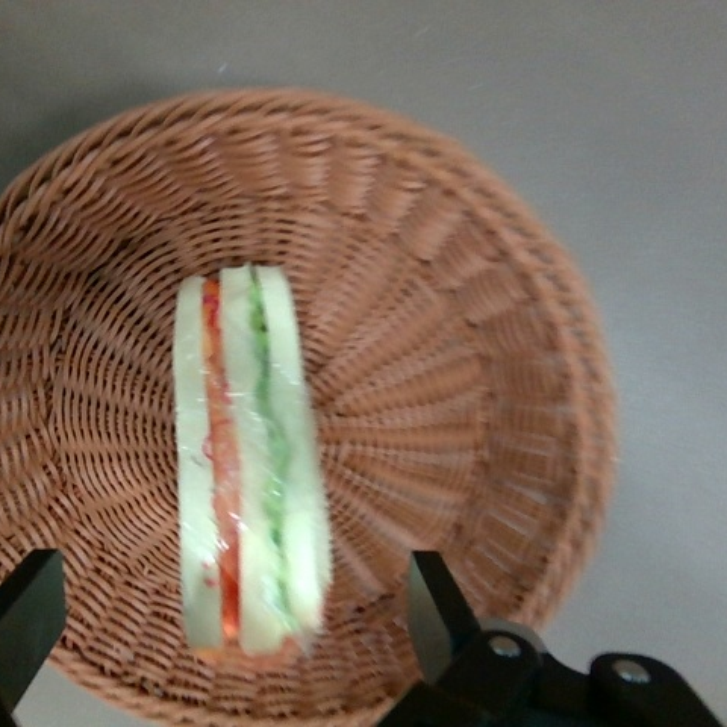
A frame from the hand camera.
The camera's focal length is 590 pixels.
Next: overall length of the sandwich located at (247, 471). Report lengths in centimetres.
=> 15.1 cm
